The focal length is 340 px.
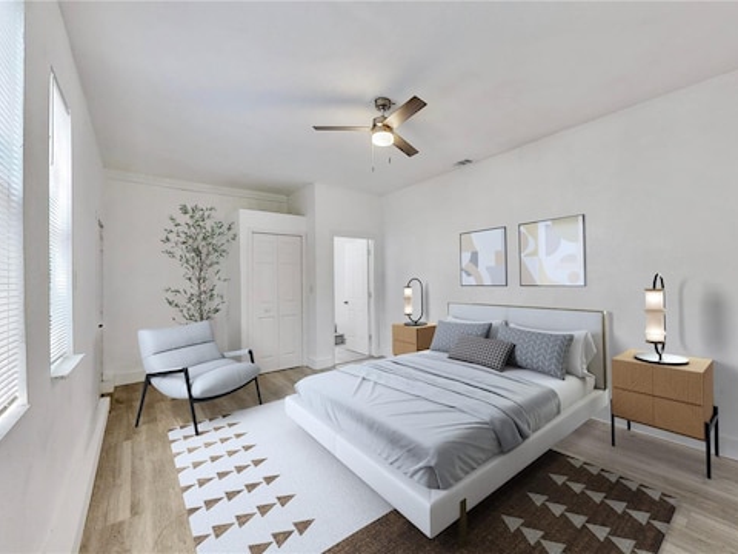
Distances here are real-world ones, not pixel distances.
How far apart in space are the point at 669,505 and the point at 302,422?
2.52 m

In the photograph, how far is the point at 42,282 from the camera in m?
1.74

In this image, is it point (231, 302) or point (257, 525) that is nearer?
point (257, 525)

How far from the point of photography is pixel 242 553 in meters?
1.83

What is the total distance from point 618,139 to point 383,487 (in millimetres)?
3279

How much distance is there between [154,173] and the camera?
193 inches

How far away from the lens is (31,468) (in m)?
1.47

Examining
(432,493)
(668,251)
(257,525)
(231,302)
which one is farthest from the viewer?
(231,302)

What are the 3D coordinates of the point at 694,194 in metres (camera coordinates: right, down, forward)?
(2.53, -0.64, 2.32)

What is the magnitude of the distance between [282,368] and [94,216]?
9.34 feet

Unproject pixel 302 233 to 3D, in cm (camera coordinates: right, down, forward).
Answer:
(-95, -67, 548)

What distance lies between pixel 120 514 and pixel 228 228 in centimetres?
382

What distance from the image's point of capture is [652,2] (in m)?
1.65

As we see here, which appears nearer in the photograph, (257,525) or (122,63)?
(257,525)

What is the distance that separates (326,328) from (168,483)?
2927mm

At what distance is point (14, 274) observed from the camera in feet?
4.78

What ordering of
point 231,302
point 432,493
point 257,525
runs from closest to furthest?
1. point 432,493
2. point 257,525
3. point 231,302

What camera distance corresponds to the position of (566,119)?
2.91 meters

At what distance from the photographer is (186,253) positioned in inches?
205

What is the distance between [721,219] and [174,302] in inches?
237

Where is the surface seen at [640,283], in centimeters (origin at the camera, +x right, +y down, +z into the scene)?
(234, 6, 264)

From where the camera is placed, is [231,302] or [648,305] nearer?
[648,305]

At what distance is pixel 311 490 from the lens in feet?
7.46
